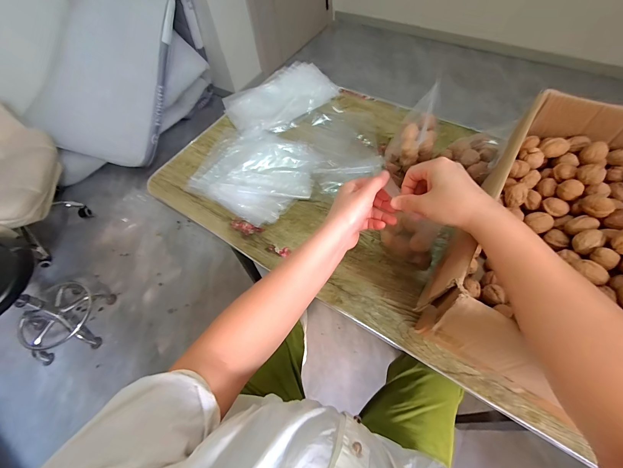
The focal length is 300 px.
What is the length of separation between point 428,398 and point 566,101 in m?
0.568

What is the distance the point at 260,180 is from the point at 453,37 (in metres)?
2.255

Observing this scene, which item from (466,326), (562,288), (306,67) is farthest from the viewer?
(306,67)

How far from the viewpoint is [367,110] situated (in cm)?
77.6

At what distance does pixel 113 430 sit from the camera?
24.9 cm

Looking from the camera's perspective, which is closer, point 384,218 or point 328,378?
point 384,218

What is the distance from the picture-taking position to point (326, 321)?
1.209 m

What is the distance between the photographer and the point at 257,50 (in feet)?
5.942

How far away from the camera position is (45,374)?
1.341 m

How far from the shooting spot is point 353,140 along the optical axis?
0.711 metres

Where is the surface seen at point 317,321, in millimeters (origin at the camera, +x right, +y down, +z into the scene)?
(25, 357, 1212)

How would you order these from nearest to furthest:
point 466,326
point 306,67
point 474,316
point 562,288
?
point 562,288 → point 474,316 → point 466,326 → point 306,67

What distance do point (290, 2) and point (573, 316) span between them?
87.37 inches

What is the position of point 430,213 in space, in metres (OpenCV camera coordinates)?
(0.136, -0.023, 0.339)

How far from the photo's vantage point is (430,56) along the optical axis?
88.38 inches

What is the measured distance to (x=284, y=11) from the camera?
6.015 ft

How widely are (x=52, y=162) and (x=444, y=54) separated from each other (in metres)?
2.553

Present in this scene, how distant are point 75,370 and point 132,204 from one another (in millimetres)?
828

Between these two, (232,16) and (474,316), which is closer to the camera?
(474,316)

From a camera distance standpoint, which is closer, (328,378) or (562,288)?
(562,288)

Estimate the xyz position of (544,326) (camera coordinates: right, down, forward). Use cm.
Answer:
(20.1, 8.0, 25.7)

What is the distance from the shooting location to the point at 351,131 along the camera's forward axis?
0.726 metres

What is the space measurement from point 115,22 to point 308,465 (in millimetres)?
1828
